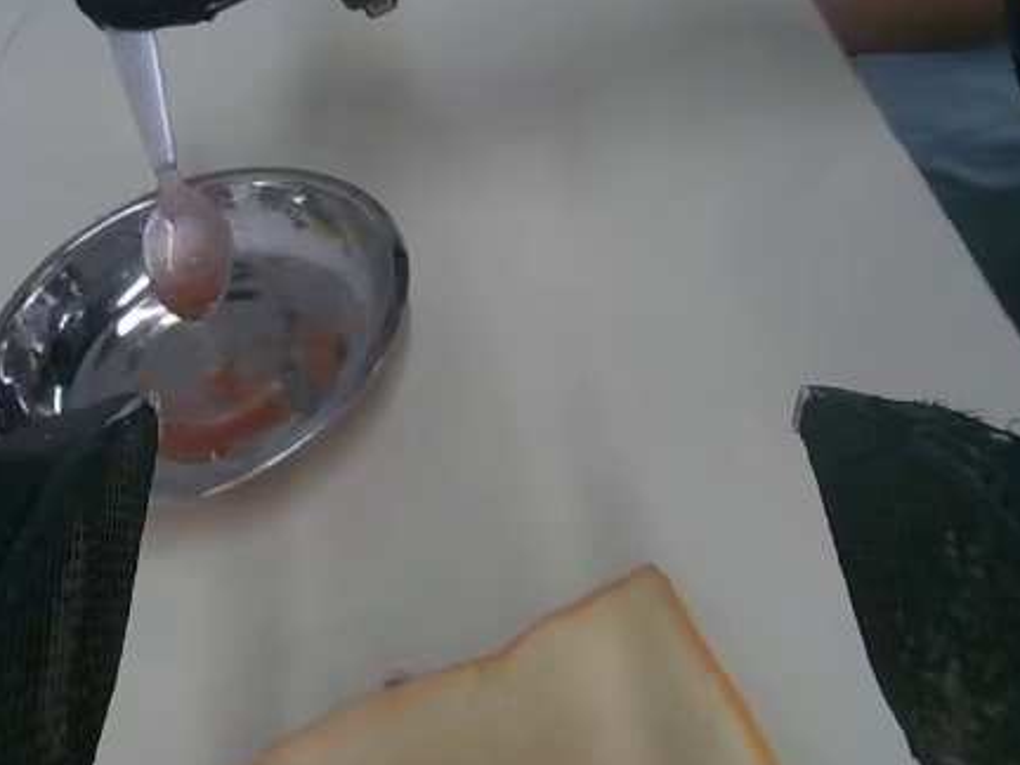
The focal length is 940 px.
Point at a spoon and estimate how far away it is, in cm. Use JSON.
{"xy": [185, 237], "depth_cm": 28.3}
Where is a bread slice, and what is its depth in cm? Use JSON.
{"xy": [584, 763], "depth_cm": 18.3}
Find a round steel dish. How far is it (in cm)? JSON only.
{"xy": [253, 378], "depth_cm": 28.8}
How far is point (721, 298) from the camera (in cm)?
26.8
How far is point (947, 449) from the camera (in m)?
0.08
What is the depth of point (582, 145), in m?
0.33
